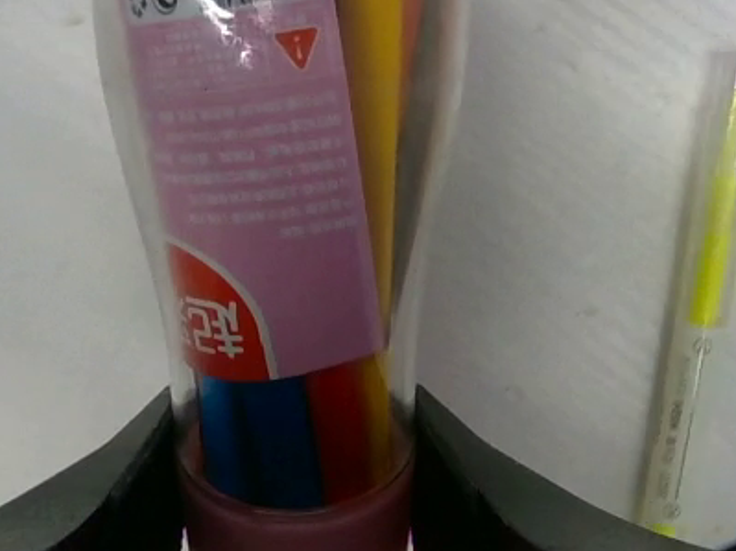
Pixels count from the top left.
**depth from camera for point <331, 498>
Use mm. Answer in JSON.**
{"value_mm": 108}

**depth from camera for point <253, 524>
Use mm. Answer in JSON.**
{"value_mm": 107}

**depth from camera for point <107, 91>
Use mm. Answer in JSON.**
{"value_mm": 163}

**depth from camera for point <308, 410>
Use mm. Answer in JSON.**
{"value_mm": 102}

